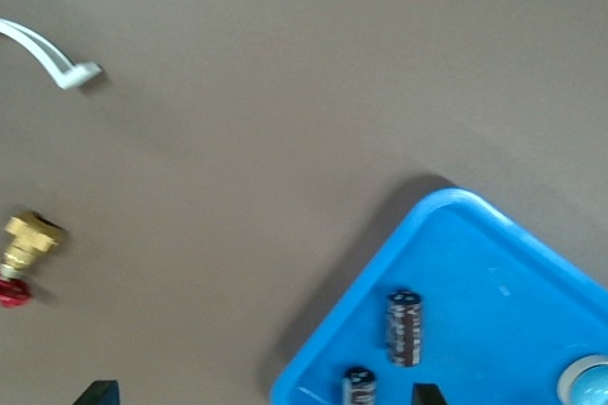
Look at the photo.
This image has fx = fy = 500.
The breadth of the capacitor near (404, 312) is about 1 inch.
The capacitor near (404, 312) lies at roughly 16 inches from the camera.
